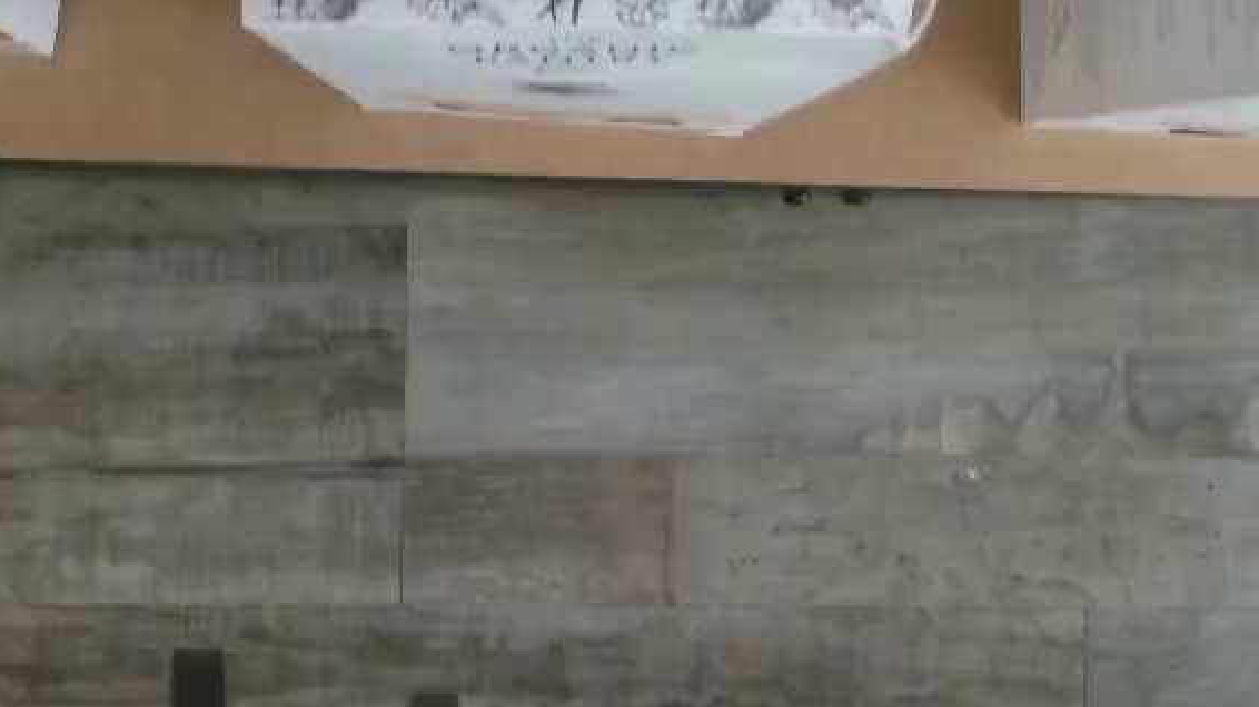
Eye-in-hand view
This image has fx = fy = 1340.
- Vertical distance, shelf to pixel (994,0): 0.0 cm
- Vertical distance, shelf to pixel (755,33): 18.0 cm
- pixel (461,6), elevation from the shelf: 18.2 cm
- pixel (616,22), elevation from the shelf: 18.1 cm
